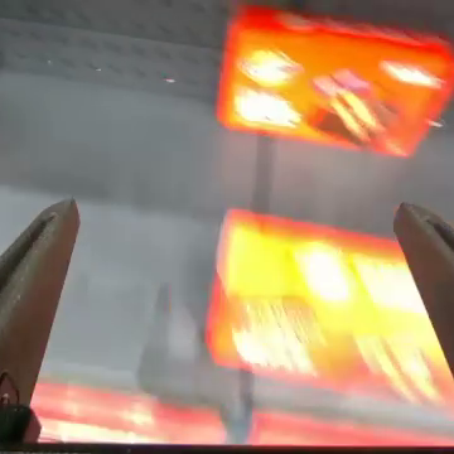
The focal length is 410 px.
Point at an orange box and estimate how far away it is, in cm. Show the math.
Pixel: (331, 82)
Opposite edges: (331, 141), (351, 26)
Apparent size = sqrt((351 - 331)^2 + (141 - 26)^2) = 117 px
True size ≈ 10.9 cm
Distance = focal length * true size / apparent size = 410 * 10.9 / 117 = 38.2 cm
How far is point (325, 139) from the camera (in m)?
0.425
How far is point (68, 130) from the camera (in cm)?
40.7
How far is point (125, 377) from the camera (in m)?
0.281
